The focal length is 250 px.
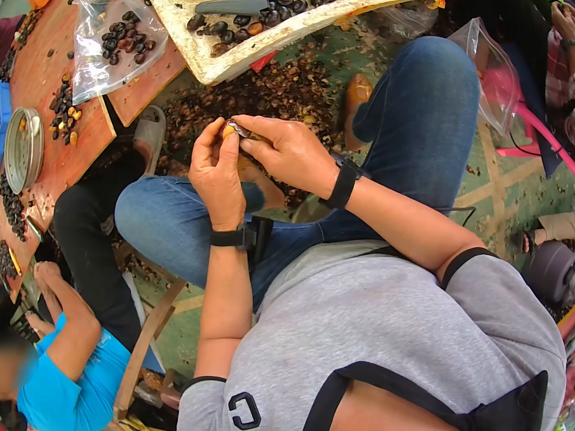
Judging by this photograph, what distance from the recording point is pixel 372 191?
0.901 ft

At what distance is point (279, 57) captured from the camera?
0.631m

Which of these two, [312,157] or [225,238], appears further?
[225,238]

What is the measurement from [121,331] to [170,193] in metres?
0.449

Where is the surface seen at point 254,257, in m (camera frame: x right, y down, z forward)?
(-0.052, 0.067, 0.383)

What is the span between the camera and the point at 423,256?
11.02 inches

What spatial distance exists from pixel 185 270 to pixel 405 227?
13.40 inches

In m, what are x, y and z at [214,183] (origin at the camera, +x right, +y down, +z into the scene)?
(-0.091, -0.039, 0.292)

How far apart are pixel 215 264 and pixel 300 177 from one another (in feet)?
0.567

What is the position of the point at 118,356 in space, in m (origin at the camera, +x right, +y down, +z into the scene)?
(-0.451, 0.371, 0.451)

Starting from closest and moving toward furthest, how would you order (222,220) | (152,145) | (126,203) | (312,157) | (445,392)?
(445,392) < (312,157) < (222,220) < (126,203) < (152,145)

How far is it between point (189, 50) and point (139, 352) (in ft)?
2.354

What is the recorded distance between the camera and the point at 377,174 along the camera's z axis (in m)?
0.343

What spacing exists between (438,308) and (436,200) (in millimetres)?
187

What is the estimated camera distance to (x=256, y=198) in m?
0.630

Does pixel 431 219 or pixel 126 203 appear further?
pixel 126 203

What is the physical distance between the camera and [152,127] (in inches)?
26.80

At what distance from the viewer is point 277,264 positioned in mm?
415

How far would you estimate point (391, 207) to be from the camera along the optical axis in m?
0.276

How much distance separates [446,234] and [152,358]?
0.839 m

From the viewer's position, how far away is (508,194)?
692 mm

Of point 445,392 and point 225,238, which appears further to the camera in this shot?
point 225,238

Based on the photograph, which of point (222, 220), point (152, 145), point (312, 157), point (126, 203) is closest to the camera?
point (312, 157)
